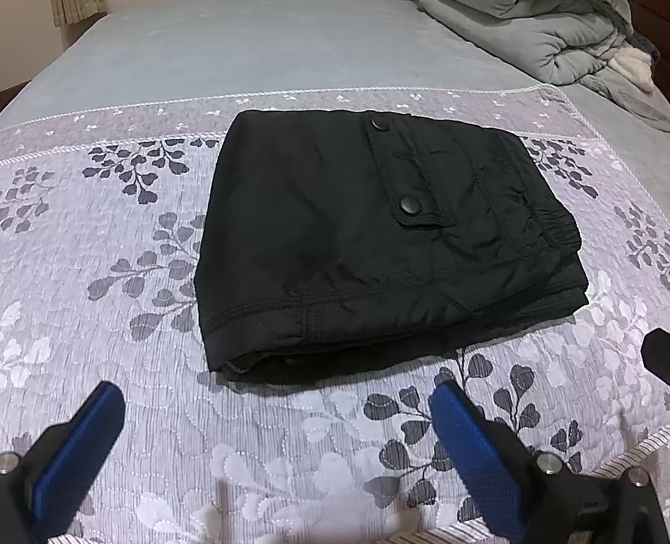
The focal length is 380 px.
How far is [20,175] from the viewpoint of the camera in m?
0.382

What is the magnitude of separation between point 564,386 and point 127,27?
1367 millimetres

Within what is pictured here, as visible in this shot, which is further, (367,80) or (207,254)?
(367,80)

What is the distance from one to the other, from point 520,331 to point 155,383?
296 millimetres

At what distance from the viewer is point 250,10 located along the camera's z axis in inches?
37.55

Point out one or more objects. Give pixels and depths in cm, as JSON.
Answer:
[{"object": "floral bedspread", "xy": [33, 309], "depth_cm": 25.4}, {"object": "black pants", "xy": [374, 236], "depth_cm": 26.1}]

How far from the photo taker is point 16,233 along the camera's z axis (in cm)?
31.3

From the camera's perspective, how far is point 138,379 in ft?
0.764

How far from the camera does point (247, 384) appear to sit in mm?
245

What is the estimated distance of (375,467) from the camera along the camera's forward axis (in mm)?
221

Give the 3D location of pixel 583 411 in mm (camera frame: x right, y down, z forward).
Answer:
(217, 113, 251)

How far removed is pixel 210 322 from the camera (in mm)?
216

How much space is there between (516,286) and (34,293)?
40.6 centimetres

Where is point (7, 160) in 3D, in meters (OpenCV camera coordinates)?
(-0.516, -0.191, 0.410)

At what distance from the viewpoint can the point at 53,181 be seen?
0.375 m

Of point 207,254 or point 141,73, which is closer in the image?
point 207,254

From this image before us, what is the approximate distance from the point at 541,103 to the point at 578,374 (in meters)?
0.589
